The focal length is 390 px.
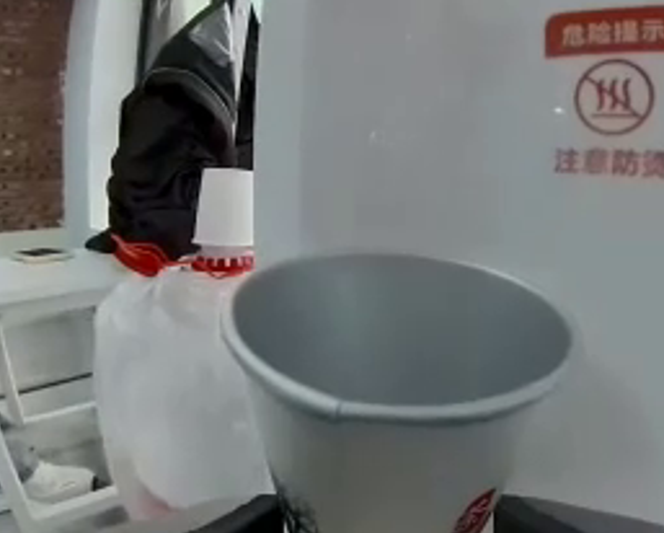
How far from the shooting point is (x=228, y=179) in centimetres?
39.5

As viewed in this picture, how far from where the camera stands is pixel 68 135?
242.4 centimetres

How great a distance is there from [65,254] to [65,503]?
0.437 metres

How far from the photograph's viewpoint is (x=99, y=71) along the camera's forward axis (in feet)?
6.378

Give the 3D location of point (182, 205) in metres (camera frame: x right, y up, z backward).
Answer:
(-0.197, 0.080, -0.505)

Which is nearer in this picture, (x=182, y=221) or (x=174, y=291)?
(x=174, y=291)

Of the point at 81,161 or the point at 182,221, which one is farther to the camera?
the point at 81,161

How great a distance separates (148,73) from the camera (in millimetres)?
574

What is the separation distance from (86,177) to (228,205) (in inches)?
83.21

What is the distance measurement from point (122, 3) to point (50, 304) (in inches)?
90.42

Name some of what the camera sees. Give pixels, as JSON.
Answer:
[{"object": "upright paper cup", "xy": [396, 391]}]

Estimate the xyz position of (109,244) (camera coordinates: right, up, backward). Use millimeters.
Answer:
(-435, 48, -731)

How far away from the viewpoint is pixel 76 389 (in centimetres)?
109.1

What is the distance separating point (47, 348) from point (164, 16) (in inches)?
74.53

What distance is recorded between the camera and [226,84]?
55.1cm

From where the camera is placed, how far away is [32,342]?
3.400 ft

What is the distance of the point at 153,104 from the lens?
1.824ft
